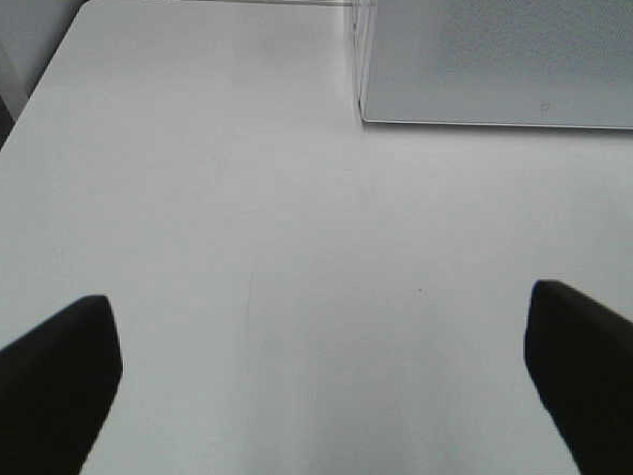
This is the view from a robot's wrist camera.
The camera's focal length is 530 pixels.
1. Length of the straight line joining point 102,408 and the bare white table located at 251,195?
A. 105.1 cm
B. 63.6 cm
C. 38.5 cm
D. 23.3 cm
C
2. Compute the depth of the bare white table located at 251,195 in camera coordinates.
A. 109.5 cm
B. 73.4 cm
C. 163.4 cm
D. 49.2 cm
D
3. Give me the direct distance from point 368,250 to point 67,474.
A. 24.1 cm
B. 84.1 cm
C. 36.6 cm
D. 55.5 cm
C
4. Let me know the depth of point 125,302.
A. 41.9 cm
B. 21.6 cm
A
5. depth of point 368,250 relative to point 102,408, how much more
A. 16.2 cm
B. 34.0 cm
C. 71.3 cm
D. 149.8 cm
B
